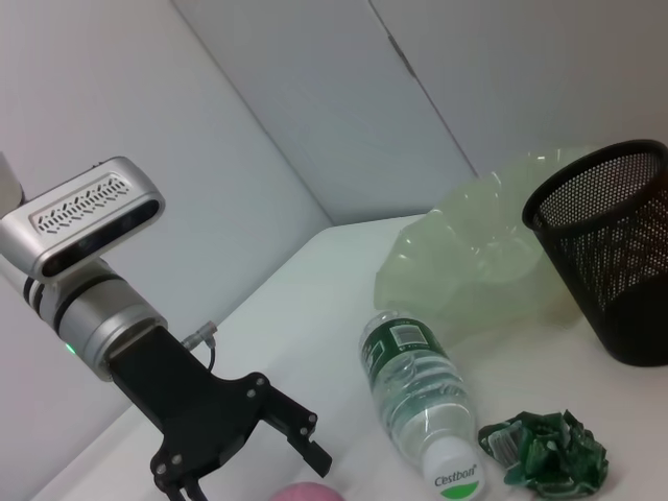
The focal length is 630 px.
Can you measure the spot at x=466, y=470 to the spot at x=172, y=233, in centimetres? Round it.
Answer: 67 centimeters
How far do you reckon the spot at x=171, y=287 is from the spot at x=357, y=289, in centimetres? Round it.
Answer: 32 centimeters
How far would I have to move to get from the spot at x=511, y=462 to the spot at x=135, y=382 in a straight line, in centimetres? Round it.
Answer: 23 centimeters
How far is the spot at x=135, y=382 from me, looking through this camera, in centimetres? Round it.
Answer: 40 centimeters
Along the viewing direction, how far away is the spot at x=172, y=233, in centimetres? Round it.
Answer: 91 centimeters
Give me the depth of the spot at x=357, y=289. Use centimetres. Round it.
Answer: 73 centimeters
